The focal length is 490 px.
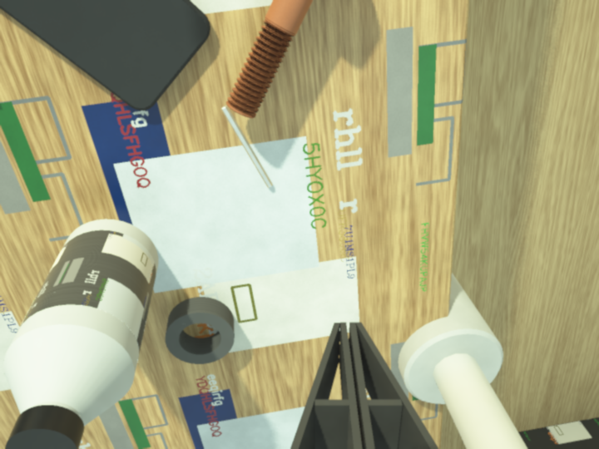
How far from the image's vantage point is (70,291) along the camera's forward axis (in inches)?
10.62

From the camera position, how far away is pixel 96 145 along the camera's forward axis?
31.5cm

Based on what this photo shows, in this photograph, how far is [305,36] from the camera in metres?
0.30

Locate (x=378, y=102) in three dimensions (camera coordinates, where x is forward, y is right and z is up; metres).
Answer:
(0.324, 0.052, 0.080)

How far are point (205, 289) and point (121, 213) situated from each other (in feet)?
0.29

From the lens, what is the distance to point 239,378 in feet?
1.42

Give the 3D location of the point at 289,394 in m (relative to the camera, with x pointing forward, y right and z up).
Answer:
(0.449, -0.009, -0.155)

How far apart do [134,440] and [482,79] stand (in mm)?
970

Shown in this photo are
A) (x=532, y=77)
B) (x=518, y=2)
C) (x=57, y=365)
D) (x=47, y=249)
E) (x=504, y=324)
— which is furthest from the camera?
(x=504, y=324)

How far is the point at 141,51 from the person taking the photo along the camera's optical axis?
283 mm

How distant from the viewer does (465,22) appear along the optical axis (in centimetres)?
30.6

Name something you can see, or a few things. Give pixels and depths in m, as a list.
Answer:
- bolt (267, 55): 0.275 m
- bottle (81, 334): 0.247 m

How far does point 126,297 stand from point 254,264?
0.11m

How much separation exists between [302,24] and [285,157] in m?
0.09

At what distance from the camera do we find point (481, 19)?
3.302 feet

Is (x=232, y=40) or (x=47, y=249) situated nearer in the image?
(x=232, y=40)

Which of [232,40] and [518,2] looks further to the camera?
[518,2]

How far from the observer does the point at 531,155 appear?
117.7 cm
